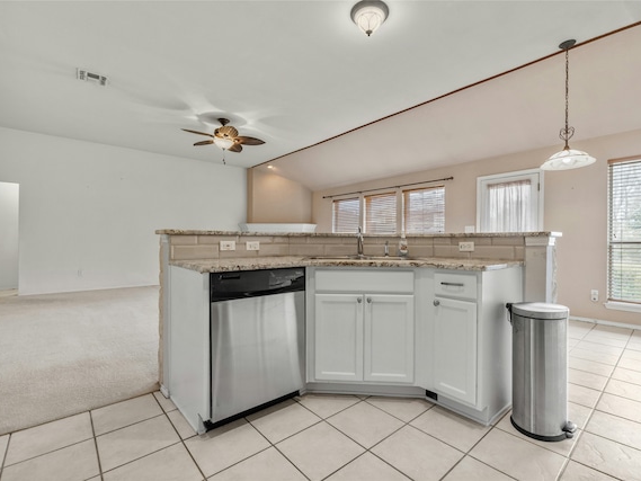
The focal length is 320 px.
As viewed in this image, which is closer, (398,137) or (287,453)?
(287,453)

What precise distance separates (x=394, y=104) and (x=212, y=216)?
516 centimetres

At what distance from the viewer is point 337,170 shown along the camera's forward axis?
7.28m

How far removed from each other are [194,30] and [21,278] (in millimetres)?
5452

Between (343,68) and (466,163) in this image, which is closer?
(343,68)

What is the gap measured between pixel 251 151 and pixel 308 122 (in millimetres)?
2153

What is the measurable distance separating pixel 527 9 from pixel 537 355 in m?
2.51

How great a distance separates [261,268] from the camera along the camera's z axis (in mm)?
1819

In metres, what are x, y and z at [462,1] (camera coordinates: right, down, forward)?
(1.07, -1.79, 2.34)

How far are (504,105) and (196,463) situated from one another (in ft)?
15.6

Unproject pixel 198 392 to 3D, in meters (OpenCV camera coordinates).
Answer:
(-0.65, 0.82, 1.71)

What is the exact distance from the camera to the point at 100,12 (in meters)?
2.61

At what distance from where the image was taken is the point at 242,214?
828 centimetres

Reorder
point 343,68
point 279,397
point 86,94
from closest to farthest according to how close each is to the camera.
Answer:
point 279,397 < point 343,68 < point 86,94

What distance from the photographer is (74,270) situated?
6.01 m

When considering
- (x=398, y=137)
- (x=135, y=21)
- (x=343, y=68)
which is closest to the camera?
(x=135, y=21)

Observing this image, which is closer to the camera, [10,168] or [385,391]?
[385,391]

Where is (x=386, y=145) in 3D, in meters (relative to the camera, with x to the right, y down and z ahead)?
(1.23, -1.73, 5.73)

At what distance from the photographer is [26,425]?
5.91 ft

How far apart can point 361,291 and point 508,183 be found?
4.14m

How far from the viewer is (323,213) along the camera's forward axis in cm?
855

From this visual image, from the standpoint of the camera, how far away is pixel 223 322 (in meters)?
1.69

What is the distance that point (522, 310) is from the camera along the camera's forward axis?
1712 mm
